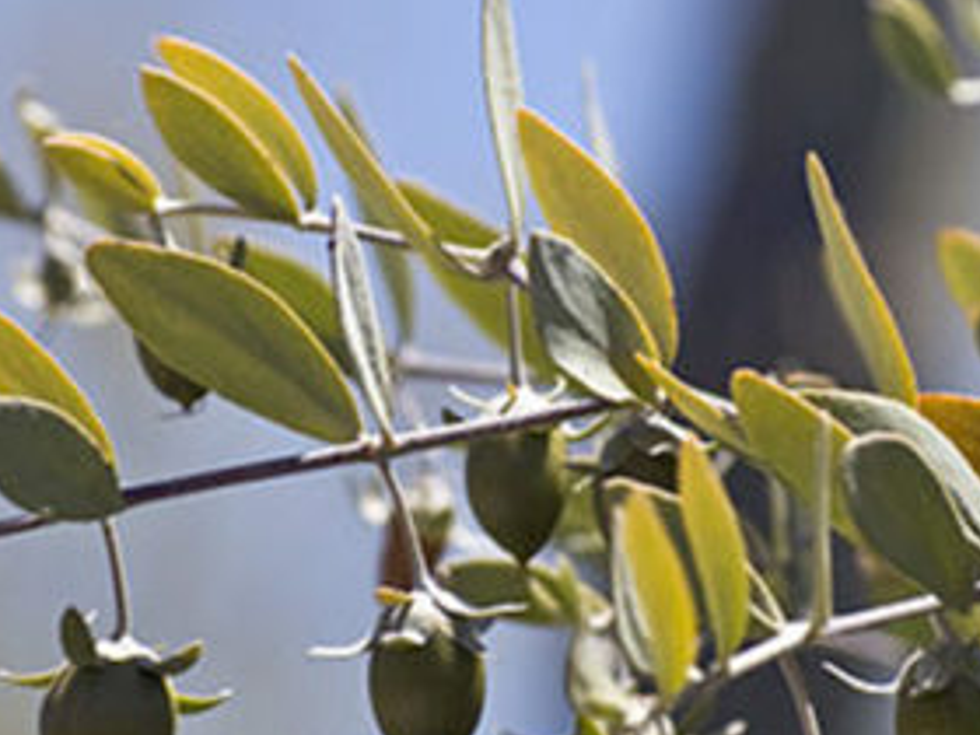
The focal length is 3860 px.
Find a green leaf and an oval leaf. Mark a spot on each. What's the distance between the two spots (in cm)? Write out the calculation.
Green leaf: pixel (502, 85), depth ~ 42.8 cm
Oval leaf: pixel (225, 334), depth ~ 40.5 cm
Offset in the image plane ~ 4.1 cm
Depth offset = 42.8 - 40.5 = 2.3 cm
Straight-line distance = sqrt(offset in the image plane**2 + depth offset**2) = sqrt(4.1**2 + 2.3**2) = 4.7 cm
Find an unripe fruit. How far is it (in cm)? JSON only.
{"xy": [425, 687], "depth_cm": 40.8}
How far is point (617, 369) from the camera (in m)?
0.406
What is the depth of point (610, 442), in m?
0.425
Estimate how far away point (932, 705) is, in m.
0.398
